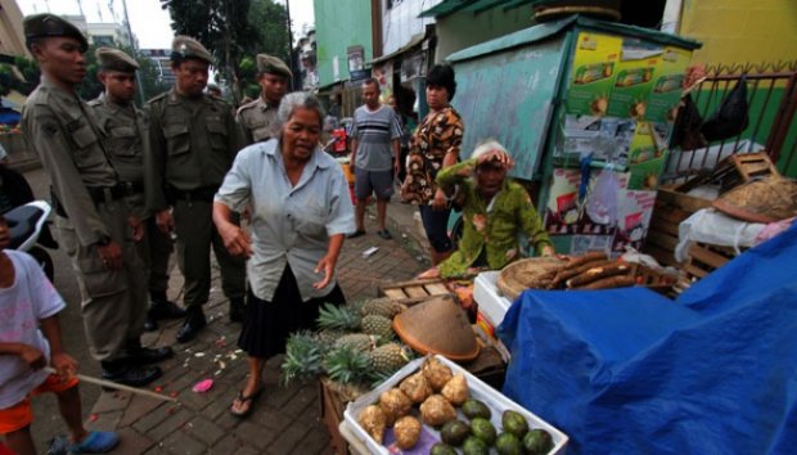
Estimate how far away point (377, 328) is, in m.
2.31
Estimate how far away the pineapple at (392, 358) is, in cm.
197.6
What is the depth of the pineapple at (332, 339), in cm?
227.3
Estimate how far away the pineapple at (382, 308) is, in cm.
253.7
